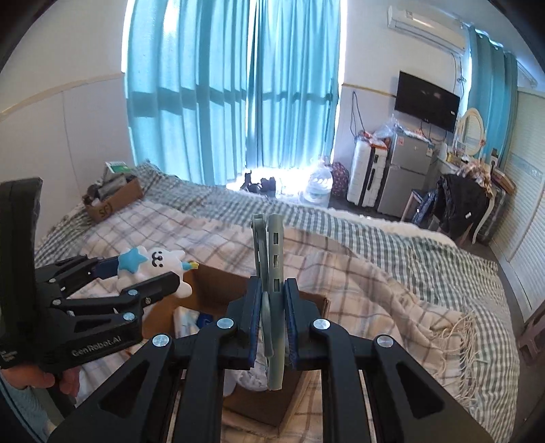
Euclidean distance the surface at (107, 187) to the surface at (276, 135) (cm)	200.6
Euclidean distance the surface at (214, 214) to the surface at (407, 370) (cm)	56.6
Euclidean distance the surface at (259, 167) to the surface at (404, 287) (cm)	227.8
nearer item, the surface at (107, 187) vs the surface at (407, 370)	surface at (407, 370)
